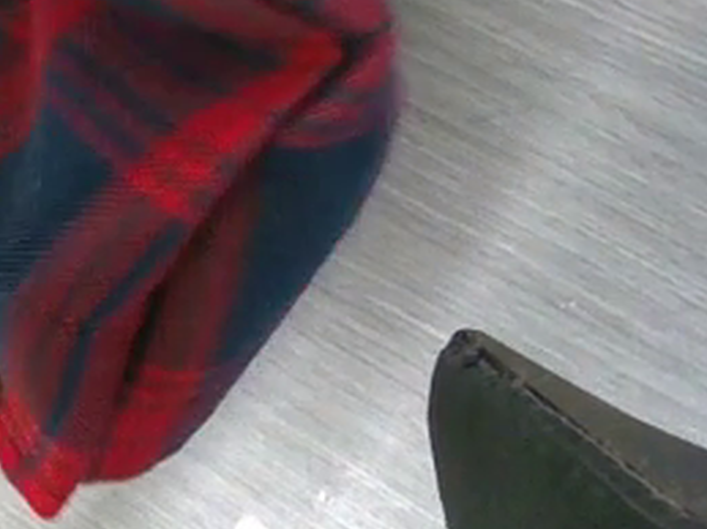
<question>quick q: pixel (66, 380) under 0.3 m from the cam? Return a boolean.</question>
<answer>True</answer>
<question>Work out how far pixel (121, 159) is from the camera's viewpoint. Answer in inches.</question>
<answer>The camera is 7.1 in from pixel (121, 159).</answer>
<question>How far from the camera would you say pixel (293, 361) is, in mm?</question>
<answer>The camera is 413 mm from pixel (293, 361).</answer>
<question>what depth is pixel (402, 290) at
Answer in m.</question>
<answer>The depth is 0.411 m.</answer>
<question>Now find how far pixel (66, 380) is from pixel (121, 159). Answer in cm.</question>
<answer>Just about 3.6 cm.</answer>
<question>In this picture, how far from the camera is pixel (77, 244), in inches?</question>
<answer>Close to 7.1 in.</answer>
